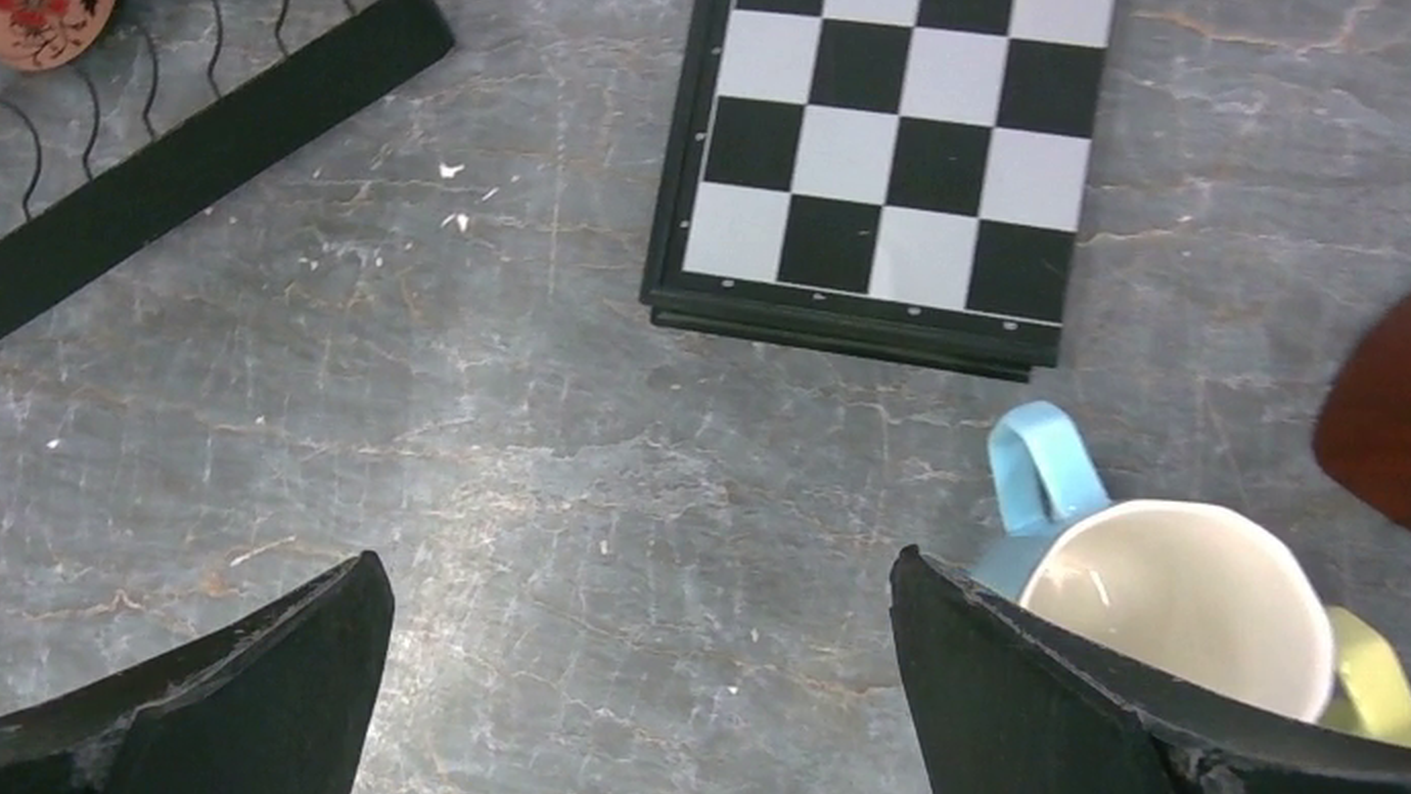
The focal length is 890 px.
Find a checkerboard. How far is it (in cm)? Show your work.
Pixel: (872, 195)
Edge pixels: (678, 120), (1084, 181)
Apparent size = √((1084 − 678)² + (181 − 120)²) = 411 px
Physical size ≈ 15.5 cm
Depth = focal length × physical size ÷ apparent size = 890 × 15.5 ÷ 411 = 33.6 cm
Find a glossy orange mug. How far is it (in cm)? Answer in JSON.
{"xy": [29, 21], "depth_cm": 37.4}
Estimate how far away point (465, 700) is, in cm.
38.0
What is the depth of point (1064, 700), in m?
0.088
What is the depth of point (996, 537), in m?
0.357
